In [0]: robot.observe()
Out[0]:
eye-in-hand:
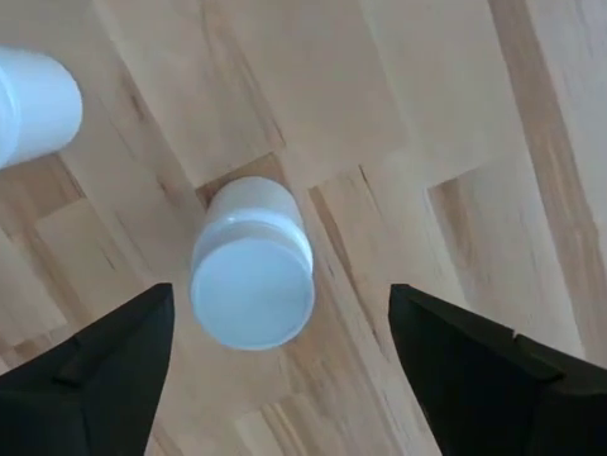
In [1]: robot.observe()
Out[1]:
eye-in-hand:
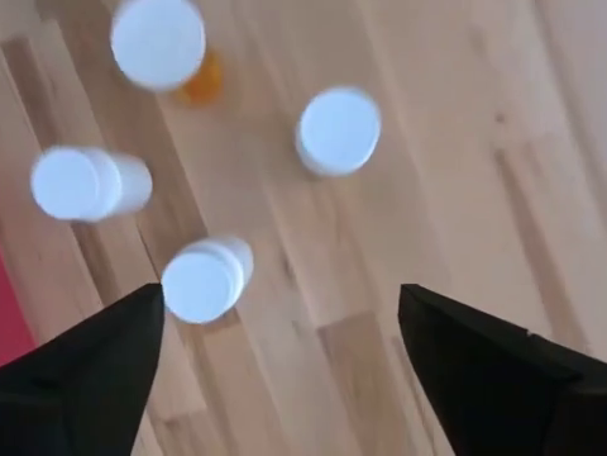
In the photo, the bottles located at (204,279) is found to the left of the gripper.
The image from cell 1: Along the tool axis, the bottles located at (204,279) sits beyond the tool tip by 8.1cm.
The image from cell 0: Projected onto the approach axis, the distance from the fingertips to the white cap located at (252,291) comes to 0.6cm.
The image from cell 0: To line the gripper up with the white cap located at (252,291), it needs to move 0.9cm left.
